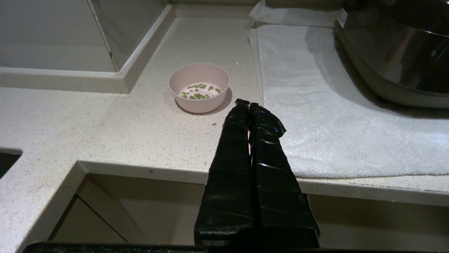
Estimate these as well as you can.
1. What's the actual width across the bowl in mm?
Something like 116mm.
